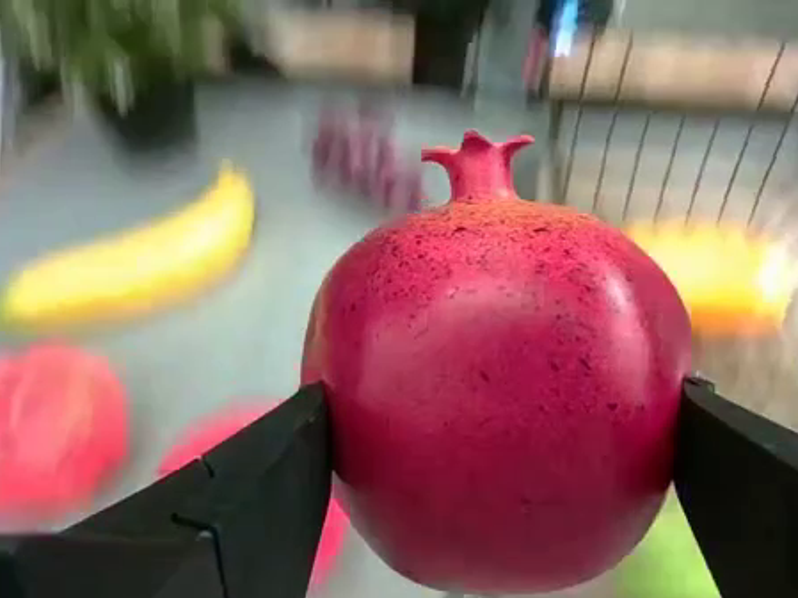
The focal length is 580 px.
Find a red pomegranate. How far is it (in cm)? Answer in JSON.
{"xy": [500, 419], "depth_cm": 8.8}
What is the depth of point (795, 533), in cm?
7.1
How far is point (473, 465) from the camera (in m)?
0.089
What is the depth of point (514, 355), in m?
0.089
